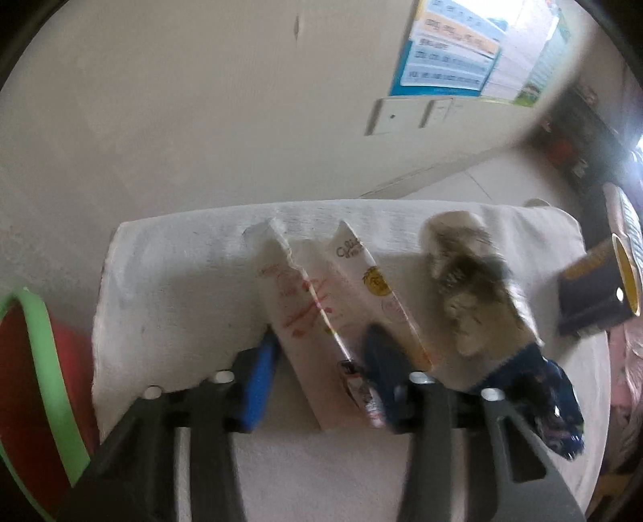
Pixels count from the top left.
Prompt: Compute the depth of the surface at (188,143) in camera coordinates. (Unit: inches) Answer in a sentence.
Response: The surface at (188,143) is at a depth of 9.6 inches.

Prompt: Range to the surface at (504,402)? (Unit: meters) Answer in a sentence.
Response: Looking through the camera, the surface at (504,402) is about 0.059 meters away.

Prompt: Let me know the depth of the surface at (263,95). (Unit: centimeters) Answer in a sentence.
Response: Along the camera's viewing axis, the surface at (263,95) is 24.7 centimeters out.

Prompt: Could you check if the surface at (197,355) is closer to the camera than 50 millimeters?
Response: No.

